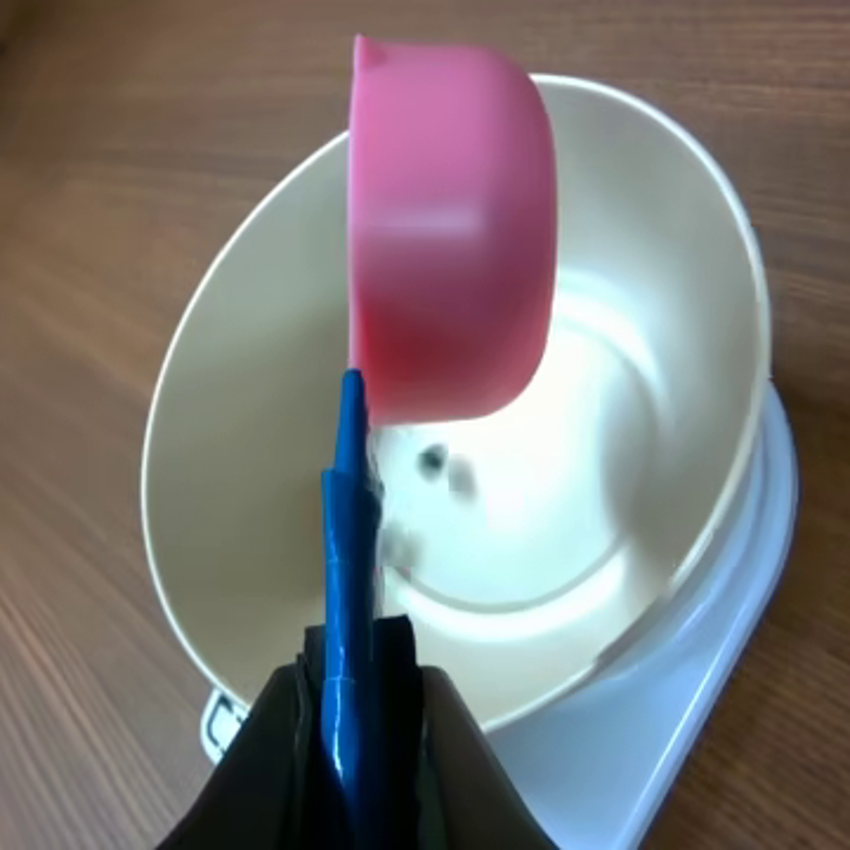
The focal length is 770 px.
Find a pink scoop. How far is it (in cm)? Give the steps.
Location: (454, 161)
Endpoints: (453, 46), (453, 419)
Apparent size = 419 - 46 = 373 px
Real size ≈ 6.3 cm
Distance = focal length * real size / apparent size = 770 * 6.3 / 373 = 13.0 cm
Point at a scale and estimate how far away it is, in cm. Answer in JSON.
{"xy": [591, 754], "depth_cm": 20.1}
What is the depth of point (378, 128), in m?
0.12
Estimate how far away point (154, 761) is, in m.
0.32
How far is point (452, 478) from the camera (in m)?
0.23
